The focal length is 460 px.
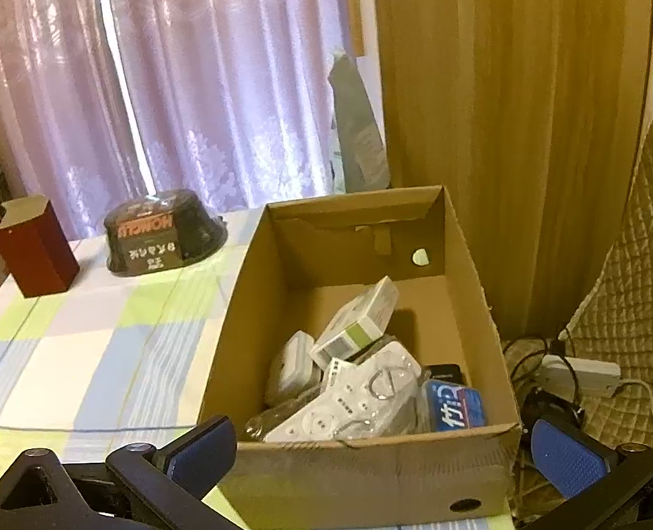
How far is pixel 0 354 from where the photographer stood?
1.962 ft

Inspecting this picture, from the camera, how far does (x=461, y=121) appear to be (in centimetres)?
73.4

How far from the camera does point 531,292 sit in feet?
3.092

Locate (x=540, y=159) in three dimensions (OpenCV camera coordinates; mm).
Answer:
(381, -199, 770)

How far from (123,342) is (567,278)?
0.873m

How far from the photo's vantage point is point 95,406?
19.23 inches

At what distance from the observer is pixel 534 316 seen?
982 millimetres

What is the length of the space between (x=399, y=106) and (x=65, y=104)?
135.3 cm

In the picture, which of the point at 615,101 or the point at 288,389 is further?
the point at 615,101

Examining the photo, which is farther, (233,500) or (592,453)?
(233,500)

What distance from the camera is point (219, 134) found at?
1.598 metres

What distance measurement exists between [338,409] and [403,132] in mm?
530

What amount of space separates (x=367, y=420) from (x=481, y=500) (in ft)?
0.348

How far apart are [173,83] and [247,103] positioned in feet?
0.915

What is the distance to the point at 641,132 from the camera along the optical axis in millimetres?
722

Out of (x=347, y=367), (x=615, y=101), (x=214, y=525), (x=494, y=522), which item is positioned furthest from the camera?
(x=615, y=101)

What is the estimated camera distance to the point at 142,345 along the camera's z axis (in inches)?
22.23

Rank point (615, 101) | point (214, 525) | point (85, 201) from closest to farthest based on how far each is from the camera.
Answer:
point (214, 525) < point (615, 101) < point (85, 201)

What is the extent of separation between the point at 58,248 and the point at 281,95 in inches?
39.92

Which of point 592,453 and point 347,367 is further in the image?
point 347,367

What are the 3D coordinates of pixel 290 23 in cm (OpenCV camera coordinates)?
(-13.3, -78.2, 136.6)

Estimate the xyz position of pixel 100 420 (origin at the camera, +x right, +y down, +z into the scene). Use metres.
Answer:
(-0.264, 0.170, 0.471)

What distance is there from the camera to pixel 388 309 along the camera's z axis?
1.485 feet
